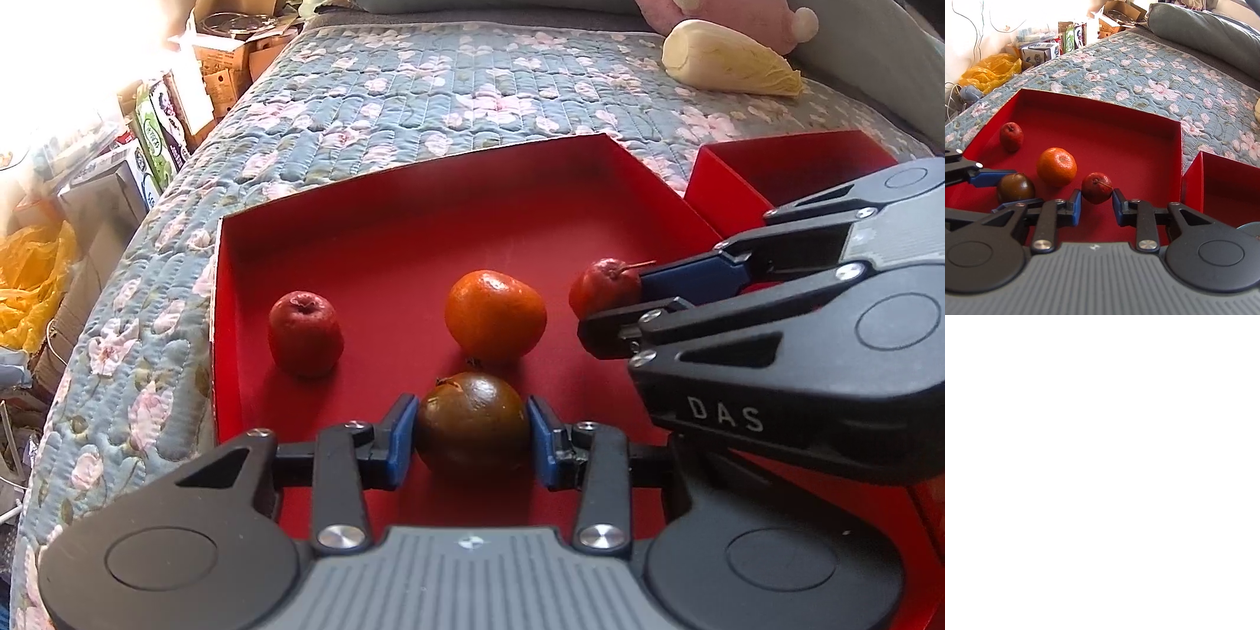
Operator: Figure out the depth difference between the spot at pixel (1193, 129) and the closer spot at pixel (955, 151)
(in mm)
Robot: 122 millimetres
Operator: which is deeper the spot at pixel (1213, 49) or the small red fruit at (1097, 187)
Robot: The spot at pixel (1213, 49)
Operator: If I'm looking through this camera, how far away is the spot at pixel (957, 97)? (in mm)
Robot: 740 millimetres
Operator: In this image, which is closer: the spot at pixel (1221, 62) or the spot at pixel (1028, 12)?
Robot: The spot at pixel (1221, 62)
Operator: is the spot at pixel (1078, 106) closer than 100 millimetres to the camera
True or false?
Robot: False
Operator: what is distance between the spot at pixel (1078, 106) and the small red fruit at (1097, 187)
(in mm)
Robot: 143 millimetres
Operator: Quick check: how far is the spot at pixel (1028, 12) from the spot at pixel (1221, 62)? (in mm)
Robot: 1275 millimetres
